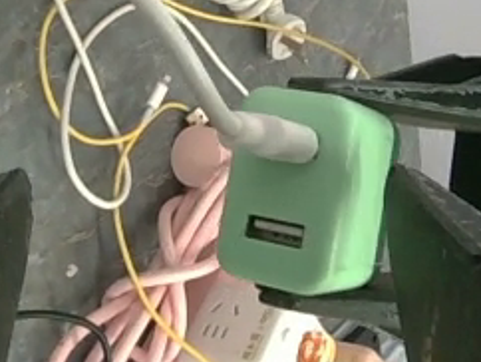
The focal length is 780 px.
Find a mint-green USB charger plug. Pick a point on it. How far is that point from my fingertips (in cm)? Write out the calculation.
Where the fingertips would meet: pixel (205, 179), depth: about 14.9 cm
Mint-green USB charger plug: pixel (303, 223), depth: about 15.4 cm
Forward = object depth - fingertip depth = 15.4 - 14.9 = 0.5 cm
Right of the fingertips: about 1.9 cm
Down from the fingertips: about 0.9 cm
Distance = sqrt(forward^2 + right^2 + down^2) = sqrt(0.5^2 + 1.9^2 + 0.9^2) = 2.2 cm
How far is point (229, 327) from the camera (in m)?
0.415
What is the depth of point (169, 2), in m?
0.467
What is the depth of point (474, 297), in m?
0.094
